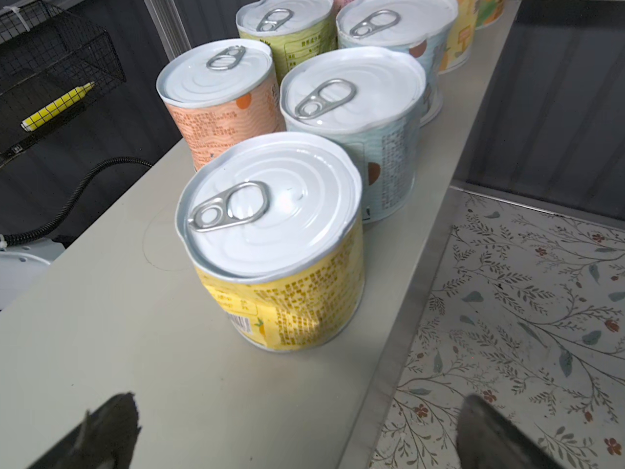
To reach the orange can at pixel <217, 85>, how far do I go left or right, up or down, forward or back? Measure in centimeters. Left 4.4 cm, up 6.9 cm, forward 15.0 cm
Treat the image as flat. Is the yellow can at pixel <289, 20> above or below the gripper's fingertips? Above
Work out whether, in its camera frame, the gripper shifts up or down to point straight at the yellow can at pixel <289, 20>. Up
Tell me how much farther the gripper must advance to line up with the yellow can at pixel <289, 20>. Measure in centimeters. 21.3 cm
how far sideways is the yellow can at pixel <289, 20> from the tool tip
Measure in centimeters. Left 0.2 cm
